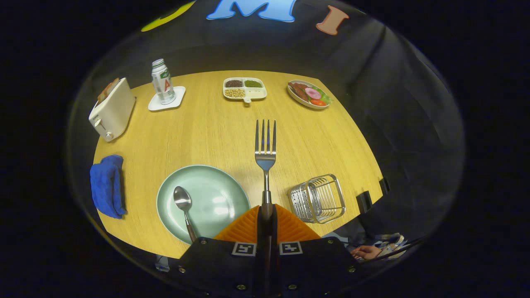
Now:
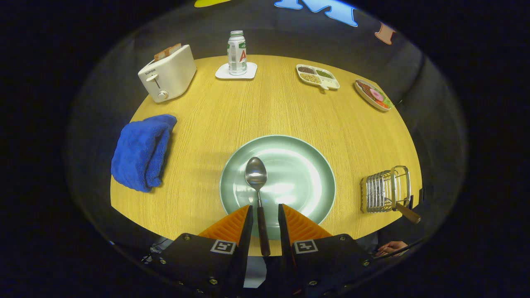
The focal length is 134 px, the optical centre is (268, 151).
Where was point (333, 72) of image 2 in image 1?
[264, 78]
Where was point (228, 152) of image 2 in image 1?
[161, 183]
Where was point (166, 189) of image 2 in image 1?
[130, 215]
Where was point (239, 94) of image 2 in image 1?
[166, 125]
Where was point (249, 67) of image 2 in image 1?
[176, 93]
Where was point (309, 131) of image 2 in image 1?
[225, 152]
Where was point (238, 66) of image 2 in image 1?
[165, 96]
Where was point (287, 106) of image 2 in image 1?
[206, 131]
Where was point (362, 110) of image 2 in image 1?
[293, 115]
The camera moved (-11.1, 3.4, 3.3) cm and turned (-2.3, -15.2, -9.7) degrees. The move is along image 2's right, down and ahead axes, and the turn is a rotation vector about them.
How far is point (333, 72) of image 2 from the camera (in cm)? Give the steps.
In image 1: (264, 78)
Lens distortion: too large to triangulate
Depth by eye: about 45.5 cm
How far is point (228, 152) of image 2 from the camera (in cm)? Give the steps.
In image 1: (161, 183)
Lens distortion: too large to triangulate
Depth by eye: about 24.7 cm
